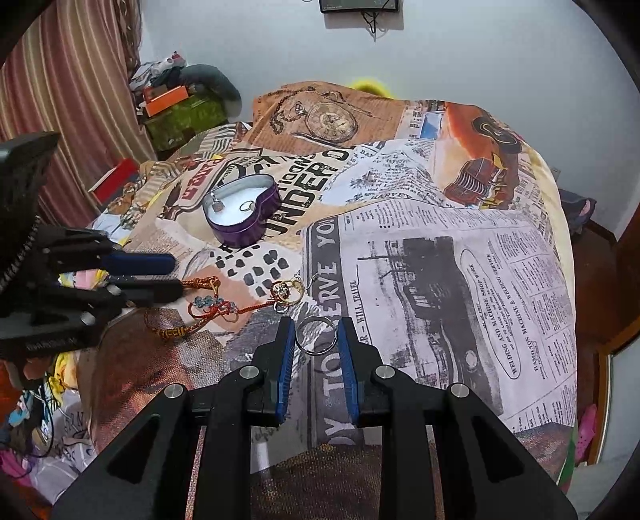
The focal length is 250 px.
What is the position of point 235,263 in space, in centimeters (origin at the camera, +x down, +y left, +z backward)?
(-0.1, 6.7, -21.0)

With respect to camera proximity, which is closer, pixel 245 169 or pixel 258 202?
pixel 258 202

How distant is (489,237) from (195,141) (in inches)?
49.18

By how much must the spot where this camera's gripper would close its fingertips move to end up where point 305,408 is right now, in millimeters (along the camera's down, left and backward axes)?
(42, 5, 10)

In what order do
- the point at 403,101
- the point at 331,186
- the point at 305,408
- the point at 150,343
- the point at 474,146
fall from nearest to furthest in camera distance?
the point at 305,408 < the point at 150,343 < the point at 331,186 < the point at 474,146 < the point at 403,101

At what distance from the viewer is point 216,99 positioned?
4.480ft

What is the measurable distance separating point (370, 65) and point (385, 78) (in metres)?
0.114

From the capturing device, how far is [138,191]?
2.509 feet

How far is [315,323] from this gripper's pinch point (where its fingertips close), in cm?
3.5

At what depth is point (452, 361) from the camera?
141mm

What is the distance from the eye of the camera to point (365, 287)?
186 mm

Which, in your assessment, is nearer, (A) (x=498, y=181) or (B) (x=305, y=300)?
(B) (x=305, y=300)

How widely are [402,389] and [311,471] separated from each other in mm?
67

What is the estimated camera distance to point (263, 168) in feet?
1.266

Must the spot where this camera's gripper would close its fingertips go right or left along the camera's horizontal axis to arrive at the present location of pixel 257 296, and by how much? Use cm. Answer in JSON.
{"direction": "left", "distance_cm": 4.3}

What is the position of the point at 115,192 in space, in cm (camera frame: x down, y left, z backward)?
(-36.2, 97.6, -90.3)

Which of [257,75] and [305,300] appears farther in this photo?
[257,75]

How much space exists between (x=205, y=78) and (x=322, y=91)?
1161 millimetres

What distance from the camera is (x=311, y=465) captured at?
89 millimetres

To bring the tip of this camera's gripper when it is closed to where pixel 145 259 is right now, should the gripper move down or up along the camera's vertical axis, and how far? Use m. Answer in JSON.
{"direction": "up", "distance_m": 0.041}

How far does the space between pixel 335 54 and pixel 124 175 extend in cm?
129.2

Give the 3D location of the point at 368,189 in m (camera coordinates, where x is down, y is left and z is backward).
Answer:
(-0.094, -0.071, -0.295)

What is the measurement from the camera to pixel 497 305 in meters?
0.173

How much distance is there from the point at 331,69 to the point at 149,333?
1.498 metres

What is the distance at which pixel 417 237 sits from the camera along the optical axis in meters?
0.214

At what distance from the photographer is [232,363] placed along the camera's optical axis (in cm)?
14.4

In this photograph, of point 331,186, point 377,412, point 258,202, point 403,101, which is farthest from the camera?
point 403,101
